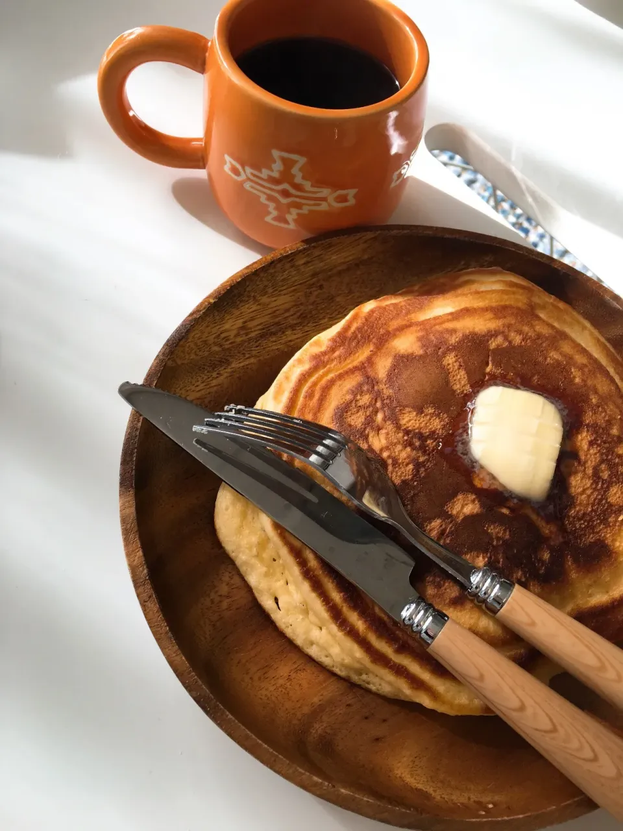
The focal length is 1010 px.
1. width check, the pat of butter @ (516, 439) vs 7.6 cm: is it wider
no
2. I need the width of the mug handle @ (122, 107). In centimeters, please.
3.8 cm
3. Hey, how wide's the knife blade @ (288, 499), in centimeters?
1.8 cm
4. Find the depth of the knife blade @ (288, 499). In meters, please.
0.330 m
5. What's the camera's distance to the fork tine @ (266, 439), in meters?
0.324 m
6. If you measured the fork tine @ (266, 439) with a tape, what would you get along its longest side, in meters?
0.045 m
